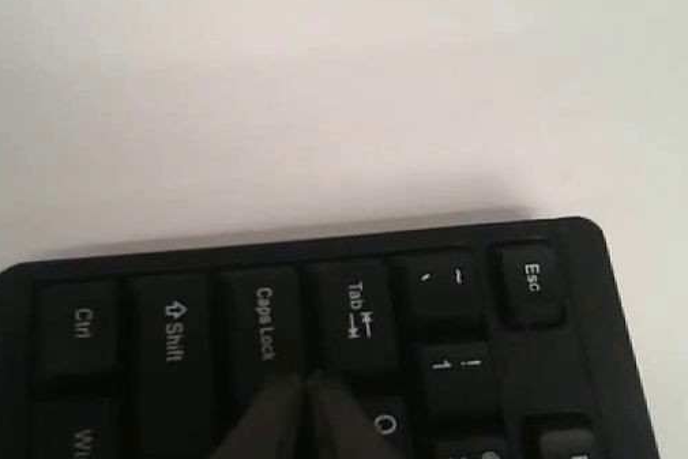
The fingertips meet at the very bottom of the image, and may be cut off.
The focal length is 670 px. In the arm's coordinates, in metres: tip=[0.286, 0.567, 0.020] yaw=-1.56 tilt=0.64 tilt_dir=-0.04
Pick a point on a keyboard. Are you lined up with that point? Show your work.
Keyboard: at (477, 339)
Where the gripper would land, going straight down: (295, 457)
Error right in the picture ≈ 0.035 m
Error up in the picture ≈ 0.024 m
Picture right, in the arm's axes = (cos(yaw), sin(yaw)) = (cos(-1.56), sin(-1.56)) = (0.011, -1.000)
Picture up, in the arm's axes = (-sin(yaw), cos(yaw)) = (1.000, 0.011)
Move = error right × picture right + error up × picture up = 0.035 × (0.011, -1.000) + 0.024 × (1.000, 0.011) = (0.024, -0.035) m
Target = tip + move = (0.286, 0.567) + (0.024, -0.035) = (0.310, 0.532) m
Length of the move = √(0.024² + (-0.035)²) = 0.042 m
Lined up (within 0.02 m)? 0.042 ≥ 0.02, so no
